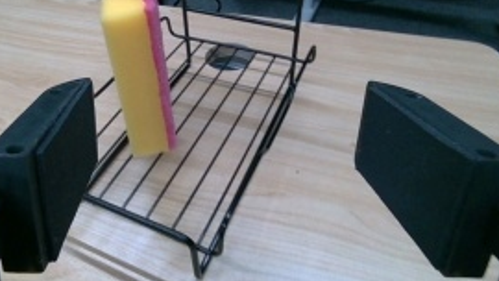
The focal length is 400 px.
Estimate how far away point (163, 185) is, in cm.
29.7
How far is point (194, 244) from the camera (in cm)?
21.6
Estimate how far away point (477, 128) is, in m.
0.313
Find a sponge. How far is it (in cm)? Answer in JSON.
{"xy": [130, 4], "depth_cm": 21.3}
